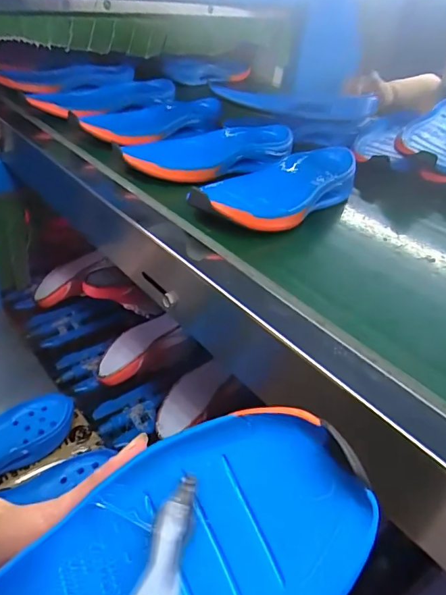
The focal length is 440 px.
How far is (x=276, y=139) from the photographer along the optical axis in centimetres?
63.4

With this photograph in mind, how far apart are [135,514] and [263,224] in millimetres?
316

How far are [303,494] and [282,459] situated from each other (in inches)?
0.66

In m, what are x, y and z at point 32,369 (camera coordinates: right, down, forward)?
(-0.366, 0.138, 0.843)

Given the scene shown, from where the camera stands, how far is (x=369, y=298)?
397 millimetres

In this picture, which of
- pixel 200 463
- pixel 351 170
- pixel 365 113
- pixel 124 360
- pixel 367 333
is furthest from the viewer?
pixel 124 360

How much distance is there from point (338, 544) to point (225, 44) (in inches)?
40.00

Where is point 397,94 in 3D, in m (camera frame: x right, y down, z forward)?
(0.326, -0.380, 0.821)

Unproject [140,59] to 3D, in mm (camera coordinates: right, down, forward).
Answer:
(-165, -474, 856)

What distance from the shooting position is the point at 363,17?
2.950 ft

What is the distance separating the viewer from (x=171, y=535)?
0.636 ft

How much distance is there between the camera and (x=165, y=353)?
78.3 cm

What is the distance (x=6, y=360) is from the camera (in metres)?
0.841

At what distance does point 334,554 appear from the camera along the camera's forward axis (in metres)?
0.187

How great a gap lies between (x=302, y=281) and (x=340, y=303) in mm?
43

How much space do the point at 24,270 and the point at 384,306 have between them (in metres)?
0.790

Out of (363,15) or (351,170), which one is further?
(363,15)

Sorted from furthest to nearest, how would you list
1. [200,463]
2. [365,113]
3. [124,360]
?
[124,360] → [365,113] → [200,463]

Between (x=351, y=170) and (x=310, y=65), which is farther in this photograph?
(x=310, y=65)

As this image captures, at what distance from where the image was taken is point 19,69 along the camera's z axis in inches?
31.47

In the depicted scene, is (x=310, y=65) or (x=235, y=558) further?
(x=310, y=65)

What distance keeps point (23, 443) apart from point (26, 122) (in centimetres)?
48.7

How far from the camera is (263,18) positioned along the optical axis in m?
0.969
